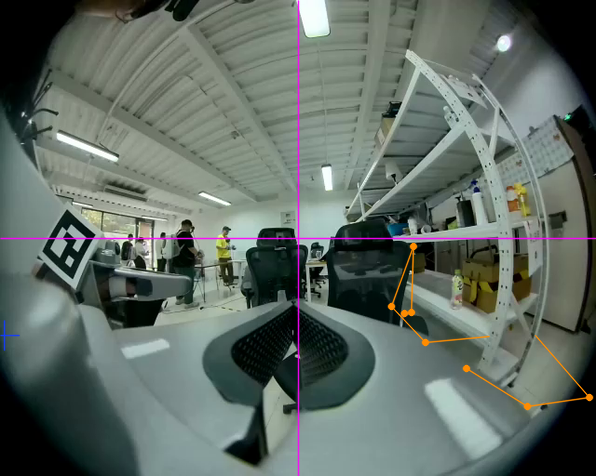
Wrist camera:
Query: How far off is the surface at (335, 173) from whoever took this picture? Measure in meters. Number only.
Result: 3.24
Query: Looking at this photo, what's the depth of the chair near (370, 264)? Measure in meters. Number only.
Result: 0.70
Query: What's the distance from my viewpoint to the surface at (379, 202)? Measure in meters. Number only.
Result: 1.34
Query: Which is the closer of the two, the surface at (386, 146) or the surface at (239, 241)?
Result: surface at (386, 146)
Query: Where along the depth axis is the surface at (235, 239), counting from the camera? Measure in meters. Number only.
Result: 4.28
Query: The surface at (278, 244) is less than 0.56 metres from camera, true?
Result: No
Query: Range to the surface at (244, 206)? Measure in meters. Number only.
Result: 4.41
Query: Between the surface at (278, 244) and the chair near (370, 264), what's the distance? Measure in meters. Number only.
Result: 0.62
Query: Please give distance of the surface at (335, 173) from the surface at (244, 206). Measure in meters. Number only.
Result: 2.97
